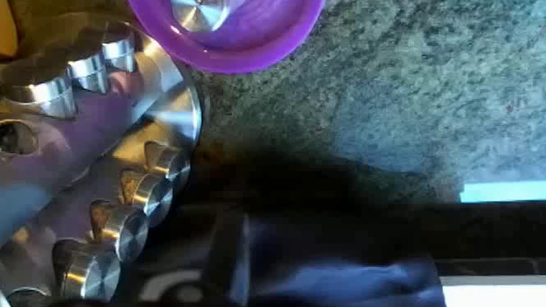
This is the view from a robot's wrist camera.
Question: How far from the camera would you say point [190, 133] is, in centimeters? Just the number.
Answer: 63.3

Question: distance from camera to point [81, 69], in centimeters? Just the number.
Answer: 47.4

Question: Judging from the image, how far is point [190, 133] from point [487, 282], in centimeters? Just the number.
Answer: 32.6

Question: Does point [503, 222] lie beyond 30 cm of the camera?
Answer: yes

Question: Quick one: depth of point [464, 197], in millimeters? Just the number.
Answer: 616

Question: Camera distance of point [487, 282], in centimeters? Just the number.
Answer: 53.9

